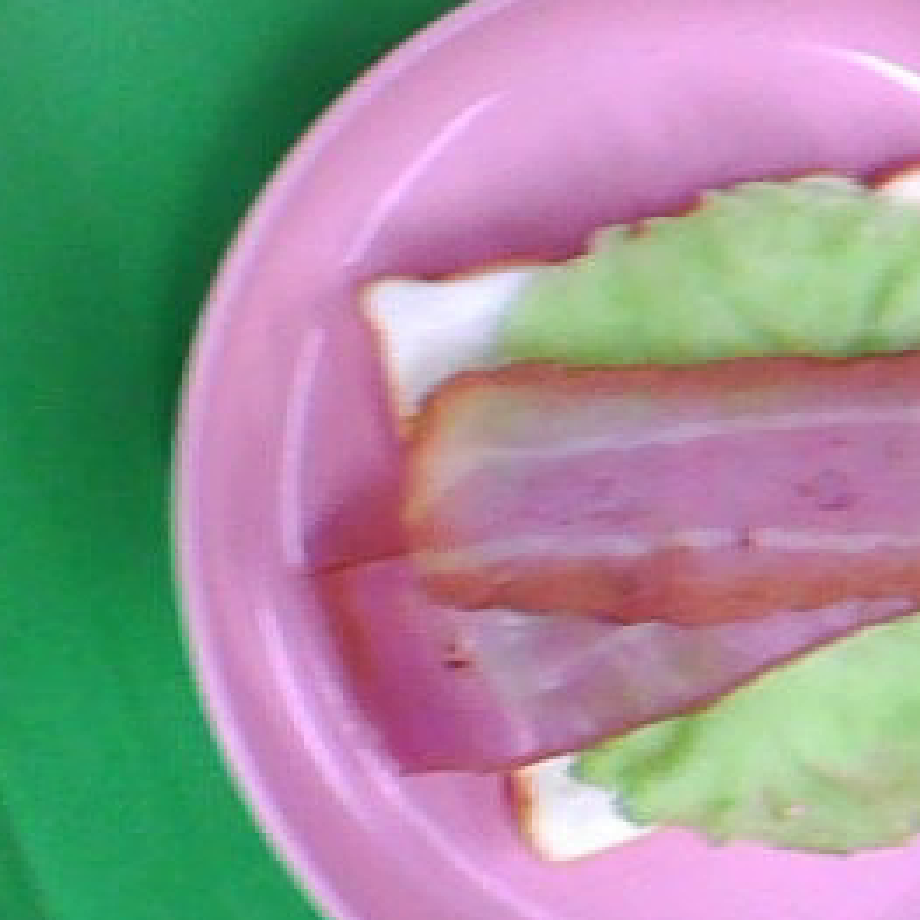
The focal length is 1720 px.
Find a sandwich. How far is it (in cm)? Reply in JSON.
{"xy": [788, 477], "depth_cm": 29.9}
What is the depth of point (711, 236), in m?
0.303
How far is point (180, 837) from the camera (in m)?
0.325
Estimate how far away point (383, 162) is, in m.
0.308
